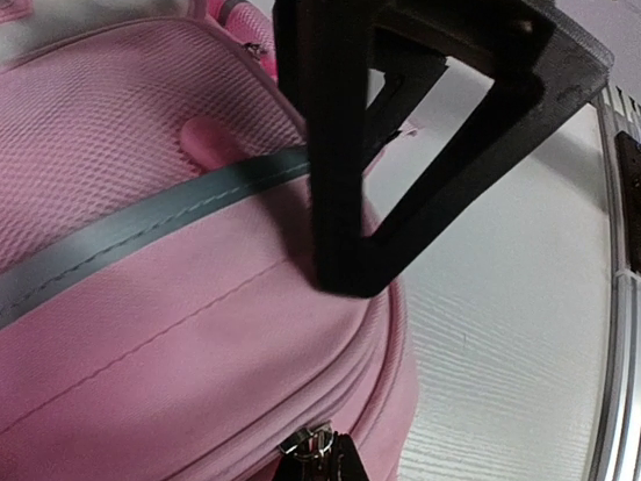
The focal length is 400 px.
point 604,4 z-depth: 33.1 centimeters
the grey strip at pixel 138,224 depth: 7.8 centimeters
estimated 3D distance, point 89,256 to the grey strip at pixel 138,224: 1.3 centimeters
